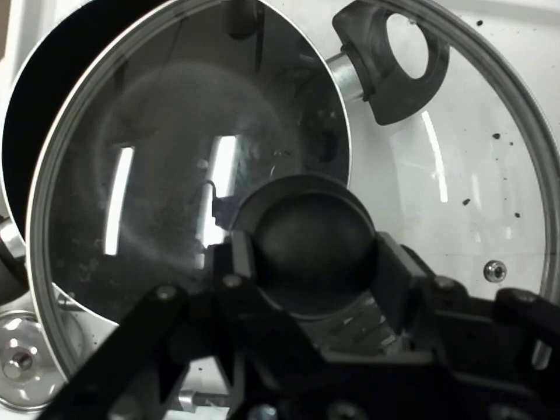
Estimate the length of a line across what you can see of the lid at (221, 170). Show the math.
True size ≈ 24.2 cm
Endpoints: (32, 198), (546, 124)
Size in pixels = √((546 - 32)² + (198 - 124)²) = 519 px
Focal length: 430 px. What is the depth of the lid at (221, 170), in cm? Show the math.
Depth = focal length × true size / size in pixels = 430 × 24.2 / 519 = 20.1 cm
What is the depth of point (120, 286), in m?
0.212
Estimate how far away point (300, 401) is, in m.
0.076
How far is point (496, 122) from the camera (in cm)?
37.7
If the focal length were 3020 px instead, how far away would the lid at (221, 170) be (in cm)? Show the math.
Depth = focal length × true size / size in pixels = 3020 × 24.2 / 519 = 140.8 cm
